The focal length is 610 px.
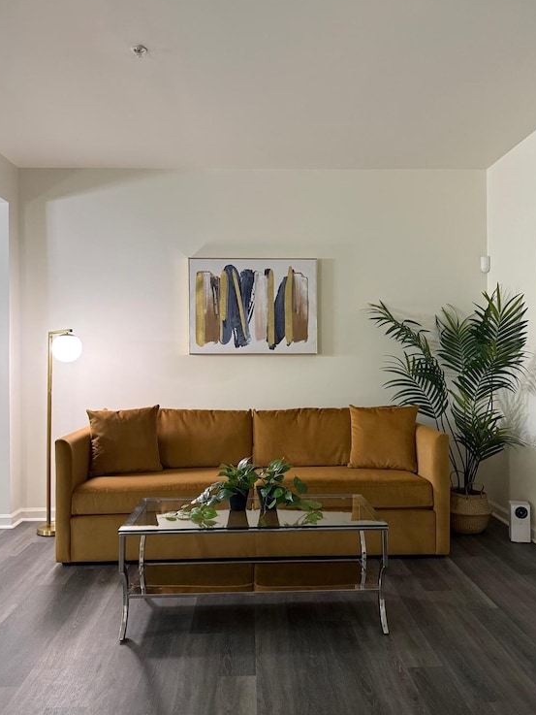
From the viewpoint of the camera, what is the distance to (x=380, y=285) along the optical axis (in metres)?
4.82

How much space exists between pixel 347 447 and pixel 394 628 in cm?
170

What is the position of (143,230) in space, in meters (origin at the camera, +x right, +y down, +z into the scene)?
(-0.98, -1.00, 4.77)

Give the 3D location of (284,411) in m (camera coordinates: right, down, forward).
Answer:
(0.12, 0.40, 4.49)

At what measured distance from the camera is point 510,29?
107 inches

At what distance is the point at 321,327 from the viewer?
15.8ft

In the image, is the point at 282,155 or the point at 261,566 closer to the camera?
the point at 261,566

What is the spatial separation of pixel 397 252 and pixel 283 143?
1293 mm

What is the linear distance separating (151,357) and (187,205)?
1234 mm

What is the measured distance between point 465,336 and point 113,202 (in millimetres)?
2927

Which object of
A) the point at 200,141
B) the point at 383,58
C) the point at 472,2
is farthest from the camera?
the point at 200,141

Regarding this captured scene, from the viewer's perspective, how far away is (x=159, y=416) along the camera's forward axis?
445 cm

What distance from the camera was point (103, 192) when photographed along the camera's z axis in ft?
15.6

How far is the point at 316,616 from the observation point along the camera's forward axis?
2915mm

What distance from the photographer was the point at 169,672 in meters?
2.39

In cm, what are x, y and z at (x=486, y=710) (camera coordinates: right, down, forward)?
(76, 123, 211)

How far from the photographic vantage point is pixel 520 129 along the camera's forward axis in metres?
3.98

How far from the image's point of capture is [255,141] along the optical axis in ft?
13.7

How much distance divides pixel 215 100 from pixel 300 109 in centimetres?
52

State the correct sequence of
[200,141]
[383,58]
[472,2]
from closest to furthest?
1. [472,2]
2. [383,58]
3. [200,141]

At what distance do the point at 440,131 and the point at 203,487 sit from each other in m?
2.79

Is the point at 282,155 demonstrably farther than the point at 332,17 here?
Yes

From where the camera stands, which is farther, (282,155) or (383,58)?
(282,155)
